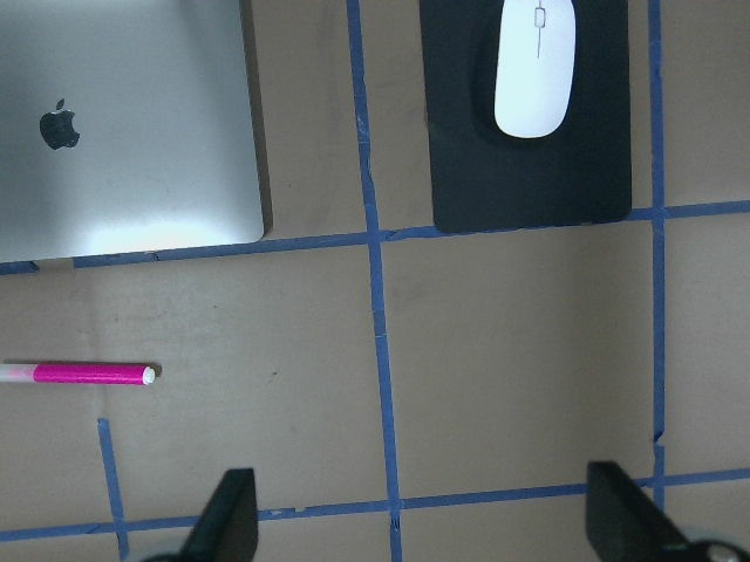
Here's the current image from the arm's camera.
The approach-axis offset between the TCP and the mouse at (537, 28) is 278mm.
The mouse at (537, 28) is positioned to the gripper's right.
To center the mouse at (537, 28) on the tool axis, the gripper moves 108mm right and 220mm up.
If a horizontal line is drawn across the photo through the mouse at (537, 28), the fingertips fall below it.
